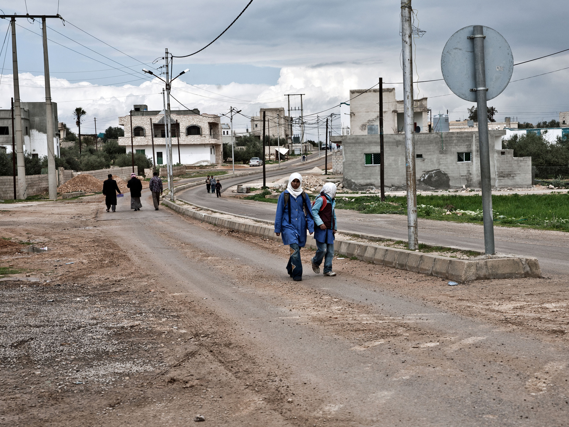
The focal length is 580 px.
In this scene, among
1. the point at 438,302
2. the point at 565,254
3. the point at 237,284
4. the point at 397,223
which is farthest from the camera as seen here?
the point at 397,223

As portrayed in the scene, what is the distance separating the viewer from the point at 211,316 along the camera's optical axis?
6.90 metres

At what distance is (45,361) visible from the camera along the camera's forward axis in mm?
5209

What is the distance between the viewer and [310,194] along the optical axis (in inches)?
1870

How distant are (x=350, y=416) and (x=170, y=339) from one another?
2.62 meters

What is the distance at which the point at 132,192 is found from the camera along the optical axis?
27.9 metres

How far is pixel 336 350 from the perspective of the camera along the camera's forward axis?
5.28m

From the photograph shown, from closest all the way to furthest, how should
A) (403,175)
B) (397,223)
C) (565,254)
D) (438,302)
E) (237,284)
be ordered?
(438,302) < (237,284) < (565,254) < (397,223) < (403,175)

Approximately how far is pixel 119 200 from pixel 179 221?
17.2 meters

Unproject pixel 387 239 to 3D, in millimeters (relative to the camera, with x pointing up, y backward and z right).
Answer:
(-562, -12442, 2219)

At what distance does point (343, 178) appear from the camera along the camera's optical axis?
48484mm

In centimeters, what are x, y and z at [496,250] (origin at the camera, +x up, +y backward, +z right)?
(-83, -1279, 472)

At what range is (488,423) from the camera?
357 centimetres

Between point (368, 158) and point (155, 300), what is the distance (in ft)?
135

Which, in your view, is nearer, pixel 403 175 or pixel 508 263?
pixel 508 263

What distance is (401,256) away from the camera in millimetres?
10163

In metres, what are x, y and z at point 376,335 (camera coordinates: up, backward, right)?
(-1.22, -5.77, 0.92)

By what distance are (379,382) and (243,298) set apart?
385 centimetres

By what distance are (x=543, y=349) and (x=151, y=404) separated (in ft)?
10.9

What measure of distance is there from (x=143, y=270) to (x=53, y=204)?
27.2 meters

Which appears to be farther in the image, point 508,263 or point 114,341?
point 508,263

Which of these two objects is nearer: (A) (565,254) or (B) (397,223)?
(A) (565,254)

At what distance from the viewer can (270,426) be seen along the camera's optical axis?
12.1 feet
